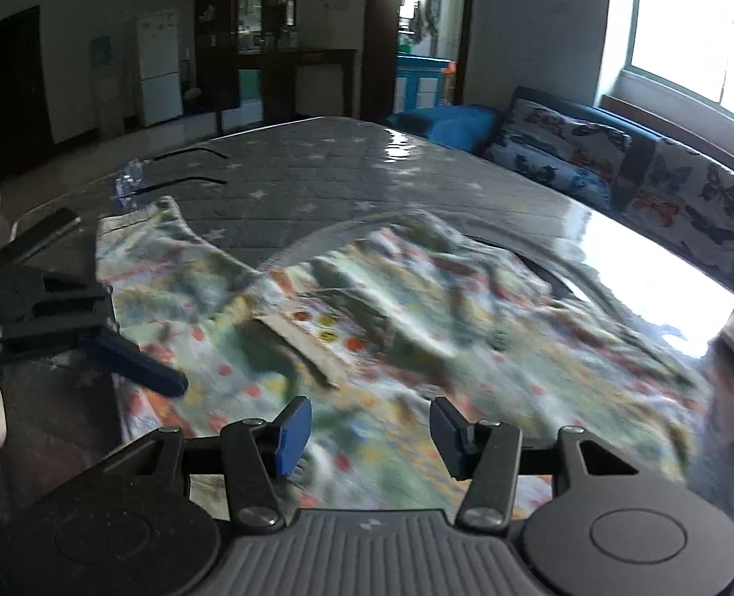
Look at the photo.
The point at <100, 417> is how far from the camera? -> approx. 0.187 m
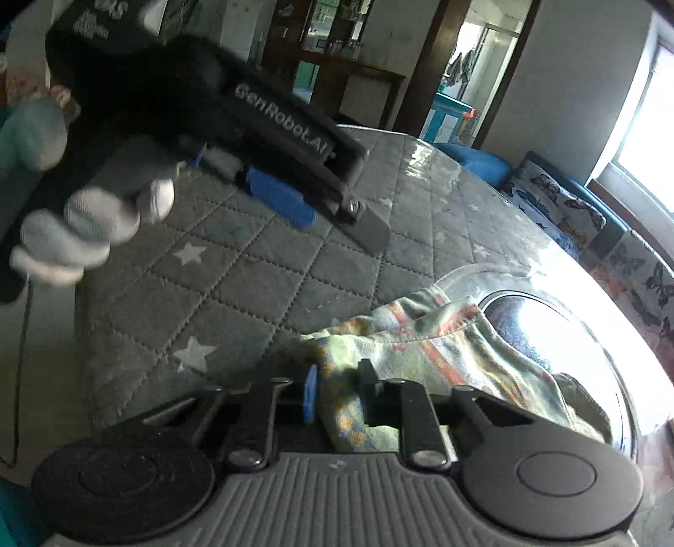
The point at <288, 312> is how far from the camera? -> approx. 0.211 m
